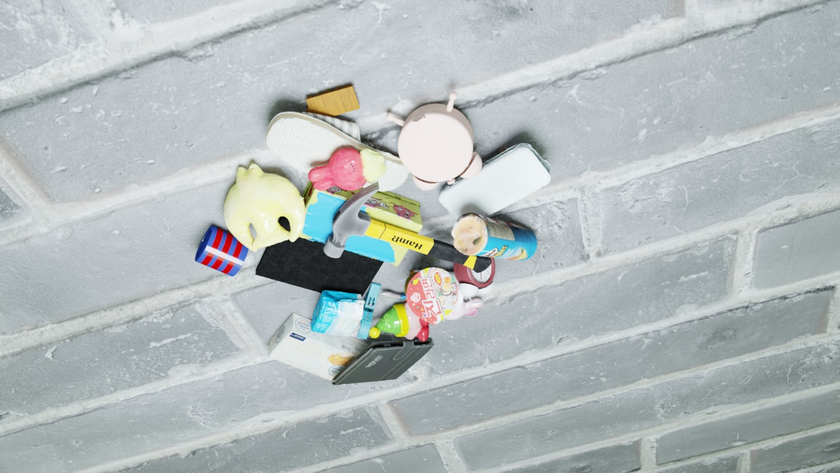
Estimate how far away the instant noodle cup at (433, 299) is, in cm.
117.8
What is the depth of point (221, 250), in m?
1.135
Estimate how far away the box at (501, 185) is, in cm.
111.6
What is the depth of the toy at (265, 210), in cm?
108.6
